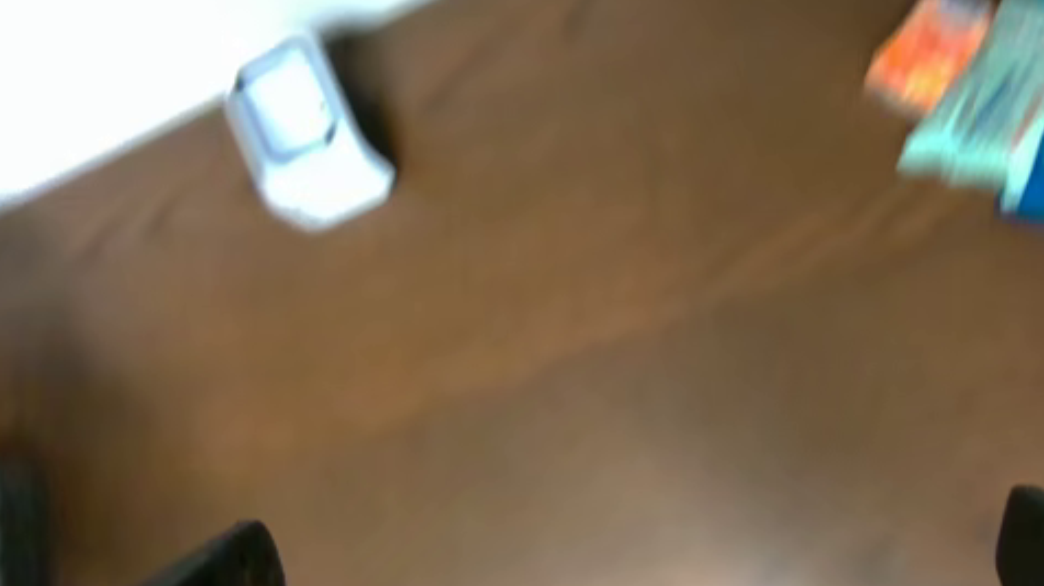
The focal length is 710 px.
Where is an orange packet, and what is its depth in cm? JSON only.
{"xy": [924, 53], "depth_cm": 46.6}
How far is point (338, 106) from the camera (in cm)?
55.2
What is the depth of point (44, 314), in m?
0.706
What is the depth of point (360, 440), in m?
0.578
